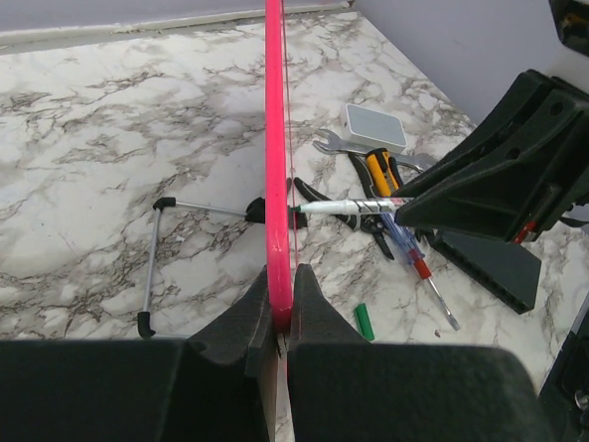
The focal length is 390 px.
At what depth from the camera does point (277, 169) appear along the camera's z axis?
11.1cm

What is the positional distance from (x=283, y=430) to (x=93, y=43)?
1.742ft

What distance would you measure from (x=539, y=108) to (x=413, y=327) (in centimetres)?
30.0

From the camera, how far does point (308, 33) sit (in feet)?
2.403

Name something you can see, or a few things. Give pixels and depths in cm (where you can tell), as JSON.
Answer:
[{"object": "small grey box", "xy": [374, 126], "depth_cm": 61.0}, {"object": "wire stand", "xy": [152, 251]}]

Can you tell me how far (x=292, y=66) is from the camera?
0.656 m

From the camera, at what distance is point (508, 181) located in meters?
0.247

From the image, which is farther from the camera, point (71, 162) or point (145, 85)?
point (145, 85)

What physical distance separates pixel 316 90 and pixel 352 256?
0.306 metres

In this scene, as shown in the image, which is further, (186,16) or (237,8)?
(237,8)

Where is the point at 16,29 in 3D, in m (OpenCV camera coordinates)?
(-0.346, -0.238, 0.492)

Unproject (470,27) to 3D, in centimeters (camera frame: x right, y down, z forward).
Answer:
(34.6, -38.1, 75.1)

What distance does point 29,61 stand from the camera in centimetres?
46.9

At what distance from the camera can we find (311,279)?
12.6 centimetres

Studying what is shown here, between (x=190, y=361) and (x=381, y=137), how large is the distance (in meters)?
0.594

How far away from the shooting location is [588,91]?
0.228 m

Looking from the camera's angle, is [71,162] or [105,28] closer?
[71,162]

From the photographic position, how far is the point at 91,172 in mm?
419
